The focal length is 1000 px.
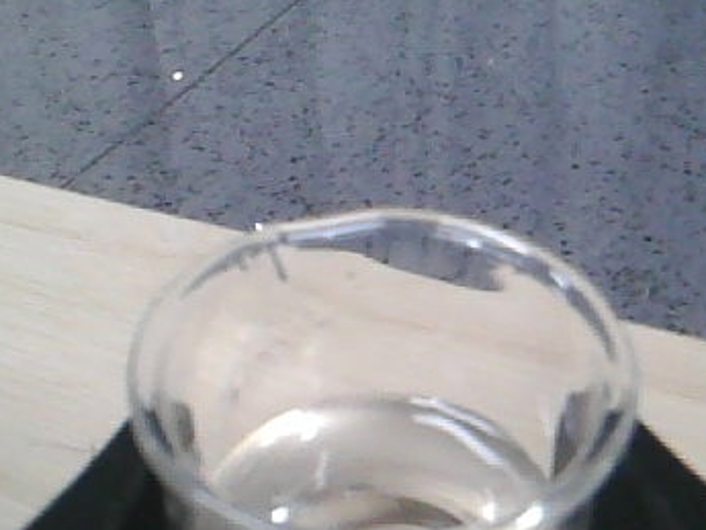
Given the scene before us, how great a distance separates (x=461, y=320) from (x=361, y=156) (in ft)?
0.574

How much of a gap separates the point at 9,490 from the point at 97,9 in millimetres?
274

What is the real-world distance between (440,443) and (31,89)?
0.259 meters

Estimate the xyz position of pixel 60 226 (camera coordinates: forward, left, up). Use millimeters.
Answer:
(231, 67, 9)

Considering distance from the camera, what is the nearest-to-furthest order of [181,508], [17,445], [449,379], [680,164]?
1. [181,508]
2. [449,379]
3. [17,445]
4. [680,164]

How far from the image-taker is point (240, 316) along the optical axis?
111mm

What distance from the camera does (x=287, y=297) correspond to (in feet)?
0.373

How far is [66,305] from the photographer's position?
0.206 m

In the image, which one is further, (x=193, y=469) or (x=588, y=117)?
(x=588, y=117)

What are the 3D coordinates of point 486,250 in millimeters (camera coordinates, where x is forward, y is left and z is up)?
(114, -15, 2)

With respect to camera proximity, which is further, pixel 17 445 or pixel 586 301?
pixel 17 445

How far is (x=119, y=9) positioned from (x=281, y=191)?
0.165 meters

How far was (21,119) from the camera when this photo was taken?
32.0cm

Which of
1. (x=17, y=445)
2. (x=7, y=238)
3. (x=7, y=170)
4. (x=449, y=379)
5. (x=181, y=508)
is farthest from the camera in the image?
(x=7, y=170)

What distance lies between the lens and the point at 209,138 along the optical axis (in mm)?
302

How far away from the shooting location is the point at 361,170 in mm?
280

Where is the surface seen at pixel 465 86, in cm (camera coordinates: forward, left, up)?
(32.0, -3.6, 5.7)

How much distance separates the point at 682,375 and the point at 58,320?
120 mm

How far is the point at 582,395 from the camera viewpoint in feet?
0.340

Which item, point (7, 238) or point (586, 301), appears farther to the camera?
point (7, 238)

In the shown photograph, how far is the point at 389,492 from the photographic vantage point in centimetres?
12.8

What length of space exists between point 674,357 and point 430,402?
0.252 feet

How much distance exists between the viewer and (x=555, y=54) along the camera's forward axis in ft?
1.102
